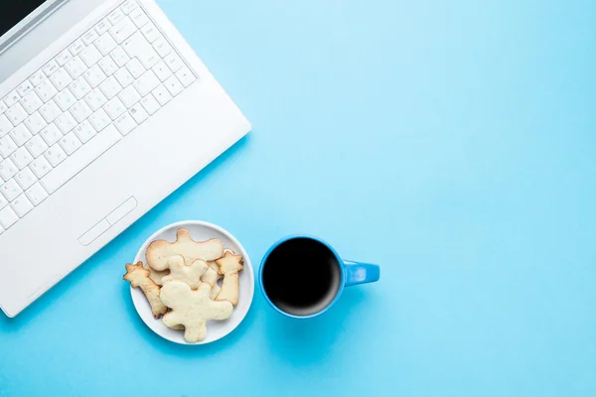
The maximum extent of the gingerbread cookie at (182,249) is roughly 72mm.
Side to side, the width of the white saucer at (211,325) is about 116mm.
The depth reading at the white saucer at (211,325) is 835mm.
